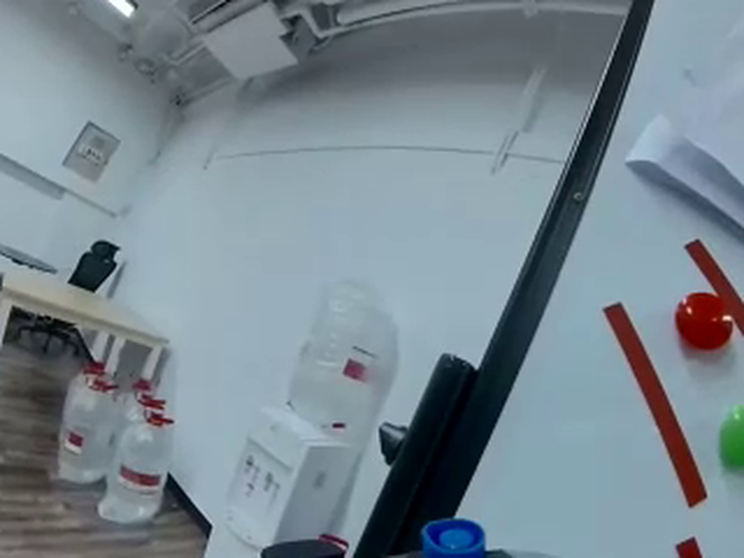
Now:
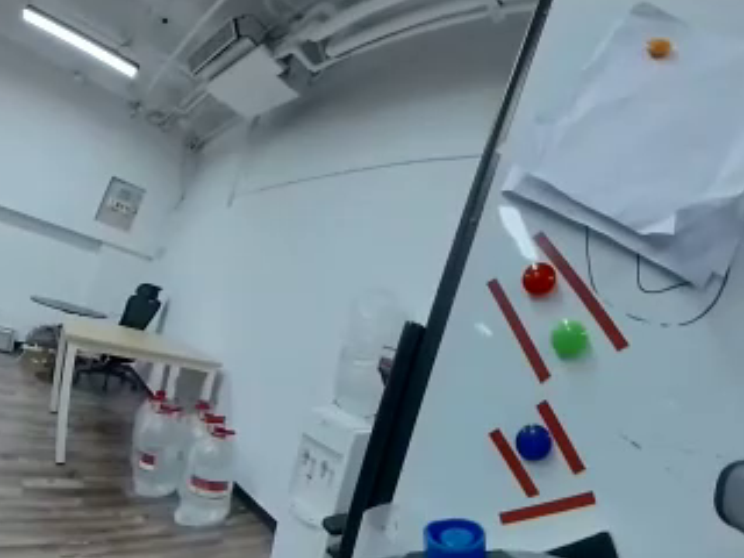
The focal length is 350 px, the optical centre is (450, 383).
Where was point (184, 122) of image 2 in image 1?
[174, 74]
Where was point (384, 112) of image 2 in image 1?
[389, 94]
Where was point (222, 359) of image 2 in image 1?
[169, 335]
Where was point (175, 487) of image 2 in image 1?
[103, 474]
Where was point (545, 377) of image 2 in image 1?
[697, 497]
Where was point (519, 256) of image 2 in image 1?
[664, 275]
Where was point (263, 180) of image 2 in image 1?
[246, 146]
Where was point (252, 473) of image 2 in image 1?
[188, 470]
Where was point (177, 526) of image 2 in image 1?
[100, 521]
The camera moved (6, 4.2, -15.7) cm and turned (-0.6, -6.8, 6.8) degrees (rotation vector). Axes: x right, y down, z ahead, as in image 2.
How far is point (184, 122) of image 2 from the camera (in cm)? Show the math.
Match in image 1: (174, 74)
Lens distortion: too large to triangulate
Depth by eye ≈ 290.0 cm
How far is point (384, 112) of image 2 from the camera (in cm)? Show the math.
Match in image 1: (389, 94)
Lens distortion: too large to triangulate
Depth by eye ≈ 184.6 cm
